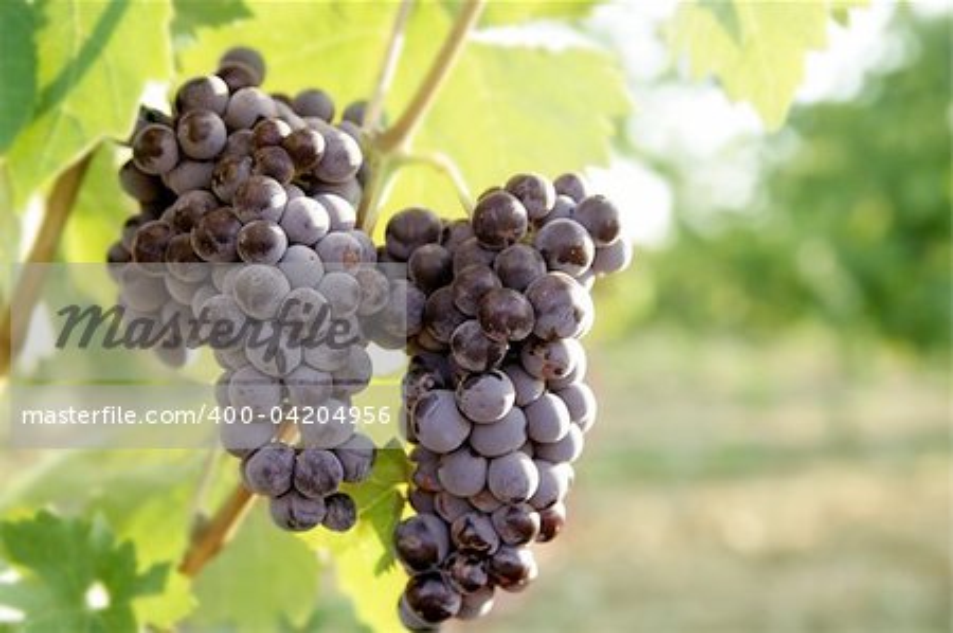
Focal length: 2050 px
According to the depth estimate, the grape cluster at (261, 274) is 48.8 cm from the camera.
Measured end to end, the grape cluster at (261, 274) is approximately 11.6 cm.
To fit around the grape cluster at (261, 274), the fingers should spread 6.3 cm.
